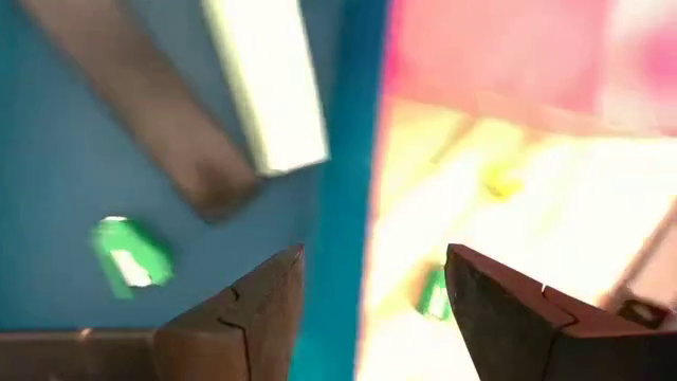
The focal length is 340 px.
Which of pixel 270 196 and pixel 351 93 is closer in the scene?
pixel 351 93

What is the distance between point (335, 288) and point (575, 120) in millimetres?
261

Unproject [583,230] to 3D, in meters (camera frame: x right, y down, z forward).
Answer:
(0.223, 0.033, 0.312)

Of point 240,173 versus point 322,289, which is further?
point 322,289

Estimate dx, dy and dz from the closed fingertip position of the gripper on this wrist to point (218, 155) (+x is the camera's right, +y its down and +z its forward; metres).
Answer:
(-0.061, -0.035, 0.033)

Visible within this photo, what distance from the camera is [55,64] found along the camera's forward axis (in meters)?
0.17

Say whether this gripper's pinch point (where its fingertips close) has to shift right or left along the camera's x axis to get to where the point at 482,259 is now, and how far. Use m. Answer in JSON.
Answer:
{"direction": "right", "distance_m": 0.028}

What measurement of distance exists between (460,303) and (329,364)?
115 mm

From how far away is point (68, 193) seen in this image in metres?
0.17

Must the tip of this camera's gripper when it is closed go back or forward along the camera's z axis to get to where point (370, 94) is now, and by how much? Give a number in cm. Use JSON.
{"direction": "forward", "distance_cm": 5.6}

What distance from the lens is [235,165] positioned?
144 millimetres

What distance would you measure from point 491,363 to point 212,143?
12.4cm

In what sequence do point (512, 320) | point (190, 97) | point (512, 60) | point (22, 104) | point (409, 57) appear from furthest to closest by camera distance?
point (512, 60)
point (409, 57)
point (22, 104)
point (190, 97)
point (512, 320)

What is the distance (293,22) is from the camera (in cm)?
15.9

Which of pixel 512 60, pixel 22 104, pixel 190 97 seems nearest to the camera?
pixel 190 97

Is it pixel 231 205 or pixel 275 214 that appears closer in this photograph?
pixel 231 205

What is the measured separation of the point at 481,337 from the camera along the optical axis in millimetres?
83

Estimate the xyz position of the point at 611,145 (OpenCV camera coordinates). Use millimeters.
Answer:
(255, -46, 320)

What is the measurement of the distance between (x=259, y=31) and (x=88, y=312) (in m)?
0.17

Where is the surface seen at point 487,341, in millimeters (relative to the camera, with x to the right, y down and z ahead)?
(35, 35, 81)

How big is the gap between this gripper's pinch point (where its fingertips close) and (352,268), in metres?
0.06

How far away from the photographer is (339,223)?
18.8cm

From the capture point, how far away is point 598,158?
1.031 feet

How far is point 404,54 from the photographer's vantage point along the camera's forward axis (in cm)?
23.6

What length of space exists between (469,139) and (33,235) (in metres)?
0.27

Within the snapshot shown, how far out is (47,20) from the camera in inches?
5.04

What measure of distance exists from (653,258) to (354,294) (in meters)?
0.36
